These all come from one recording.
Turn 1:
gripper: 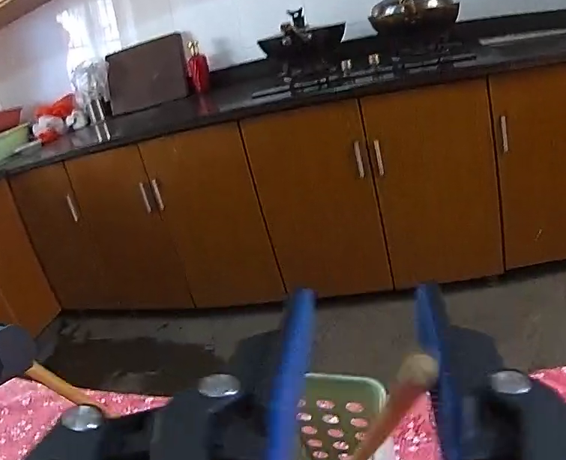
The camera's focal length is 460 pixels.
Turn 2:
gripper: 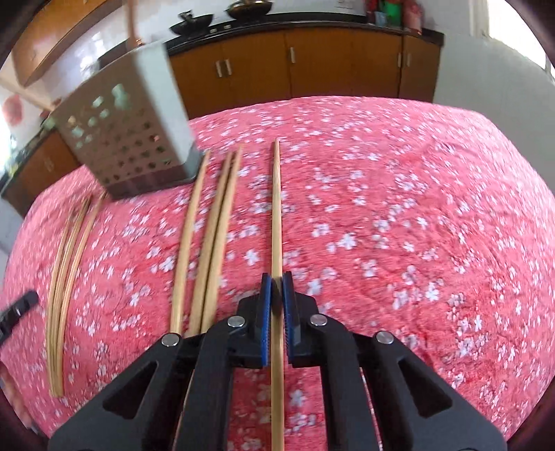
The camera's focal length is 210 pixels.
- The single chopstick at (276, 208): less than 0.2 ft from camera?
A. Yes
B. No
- B
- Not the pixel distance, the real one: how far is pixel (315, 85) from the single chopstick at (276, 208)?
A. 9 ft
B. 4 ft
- B
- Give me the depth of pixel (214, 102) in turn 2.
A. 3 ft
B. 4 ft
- B
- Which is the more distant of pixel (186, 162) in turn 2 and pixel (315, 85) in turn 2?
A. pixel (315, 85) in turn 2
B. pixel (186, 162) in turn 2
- A
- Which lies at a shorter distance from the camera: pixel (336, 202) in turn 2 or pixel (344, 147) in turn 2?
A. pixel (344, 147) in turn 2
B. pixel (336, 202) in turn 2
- B
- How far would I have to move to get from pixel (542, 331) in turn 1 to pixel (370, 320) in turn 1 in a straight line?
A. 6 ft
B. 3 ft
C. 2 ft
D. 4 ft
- C
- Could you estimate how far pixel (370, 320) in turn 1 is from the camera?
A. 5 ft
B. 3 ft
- A
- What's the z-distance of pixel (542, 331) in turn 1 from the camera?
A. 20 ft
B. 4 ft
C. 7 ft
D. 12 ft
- B
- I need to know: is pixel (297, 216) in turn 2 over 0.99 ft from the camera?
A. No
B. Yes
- A
